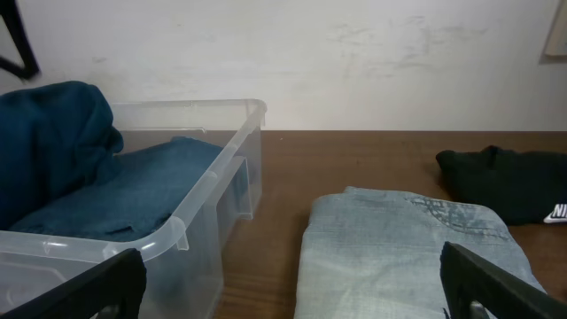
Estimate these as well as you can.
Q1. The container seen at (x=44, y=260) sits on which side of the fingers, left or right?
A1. Left

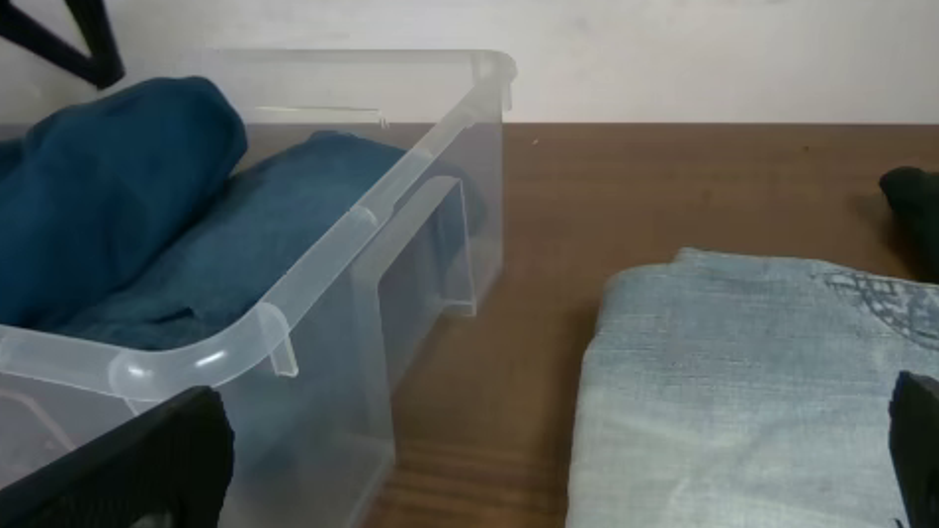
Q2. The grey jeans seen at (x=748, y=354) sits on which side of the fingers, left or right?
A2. Right

